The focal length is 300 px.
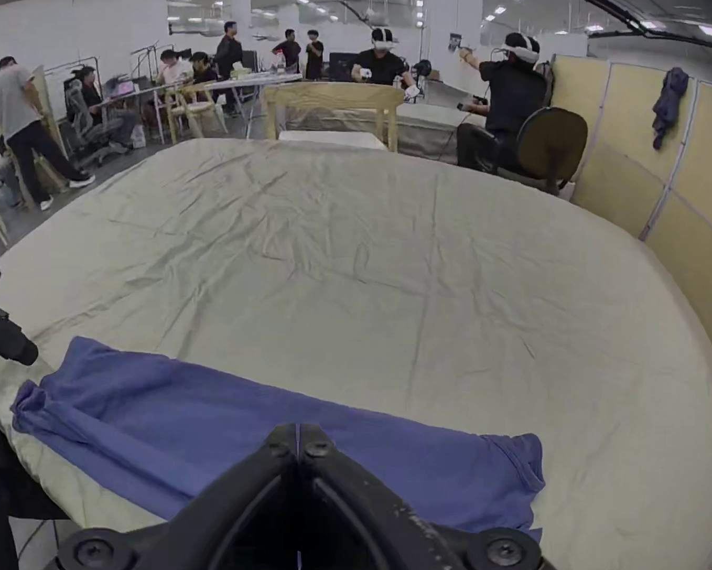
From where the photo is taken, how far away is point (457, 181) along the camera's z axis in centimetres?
81.9

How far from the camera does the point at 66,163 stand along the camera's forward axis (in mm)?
1695

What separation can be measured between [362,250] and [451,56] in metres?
6.336

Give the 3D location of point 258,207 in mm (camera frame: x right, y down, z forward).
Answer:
(-198, -163, 580)

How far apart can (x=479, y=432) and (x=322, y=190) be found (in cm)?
57.9

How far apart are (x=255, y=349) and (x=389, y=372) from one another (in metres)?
0.156

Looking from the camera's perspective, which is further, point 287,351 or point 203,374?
point 287,351

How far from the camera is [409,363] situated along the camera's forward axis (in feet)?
1.098

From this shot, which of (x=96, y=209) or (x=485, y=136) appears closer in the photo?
(x=96, y=209)

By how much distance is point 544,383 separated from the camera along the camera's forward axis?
12.90 inches

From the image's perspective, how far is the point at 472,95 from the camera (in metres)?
4.918

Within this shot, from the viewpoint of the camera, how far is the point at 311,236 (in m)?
0.510

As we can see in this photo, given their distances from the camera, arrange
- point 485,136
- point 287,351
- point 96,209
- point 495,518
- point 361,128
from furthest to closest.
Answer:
point 361,128, point 485,136, point 96,209, point 287,351, point 495,518

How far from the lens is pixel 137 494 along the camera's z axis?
16.8 cm

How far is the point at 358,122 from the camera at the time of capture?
1.744m

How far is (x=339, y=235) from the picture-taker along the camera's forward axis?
0.521 metres

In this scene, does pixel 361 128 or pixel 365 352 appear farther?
pixel 361 128

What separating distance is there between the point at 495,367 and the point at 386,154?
804mm

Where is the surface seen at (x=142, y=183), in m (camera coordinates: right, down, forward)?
(-0.602, -0.308, 0.674)

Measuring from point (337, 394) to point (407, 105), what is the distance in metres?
2.572

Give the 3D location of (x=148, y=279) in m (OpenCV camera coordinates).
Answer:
(-0.324, -0.012, 0.389)

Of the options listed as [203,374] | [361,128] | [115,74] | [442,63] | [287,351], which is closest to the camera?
[203,374]

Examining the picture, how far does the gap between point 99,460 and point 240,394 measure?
170 millimetres
